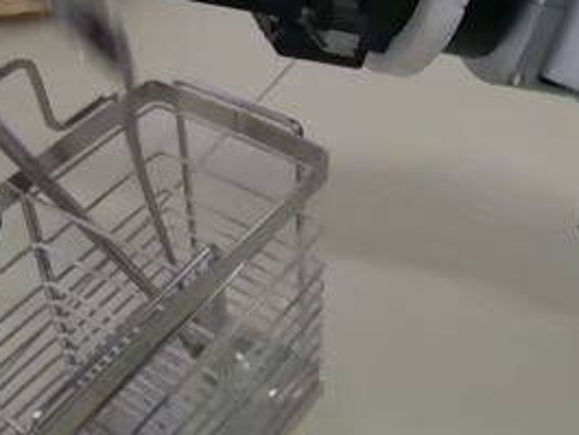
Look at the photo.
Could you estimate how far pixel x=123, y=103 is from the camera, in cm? Looks like 30.2 centimeters.
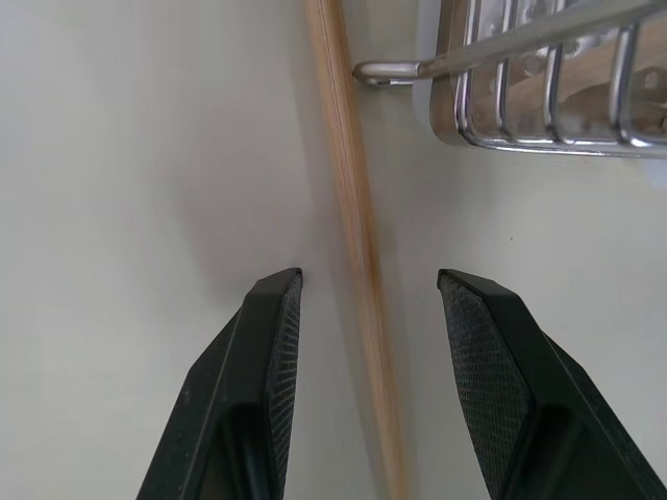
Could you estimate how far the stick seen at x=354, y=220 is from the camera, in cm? Looks like 10.2 centimeters.
